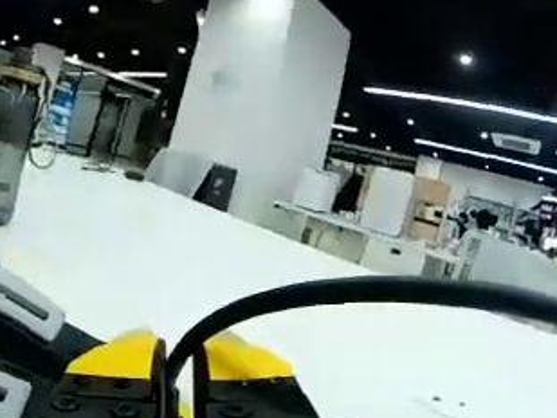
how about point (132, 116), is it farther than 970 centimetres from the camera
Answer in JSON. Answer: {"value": false}
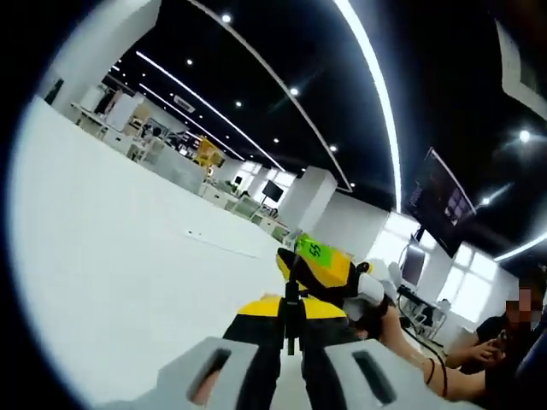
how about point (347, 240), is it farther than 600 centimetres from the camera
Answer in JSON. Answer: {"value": false}
